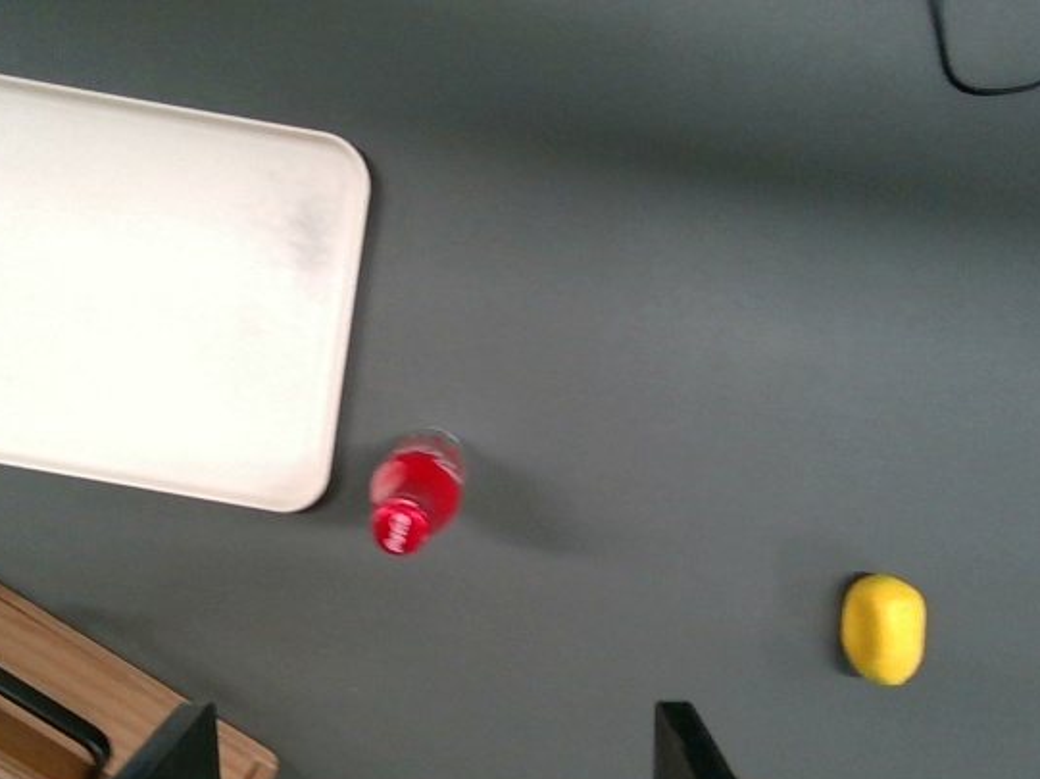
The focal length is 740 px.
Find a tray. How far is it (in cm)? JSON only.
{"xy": [83, 270], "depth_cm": 52.3}
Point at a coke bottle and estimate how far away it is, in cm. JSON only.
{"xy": [412, 497], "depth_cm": 38.8}
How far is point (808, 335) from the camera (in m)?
0.53
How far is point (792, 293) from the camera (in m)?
0.53
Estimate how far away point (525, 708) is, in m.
0.58
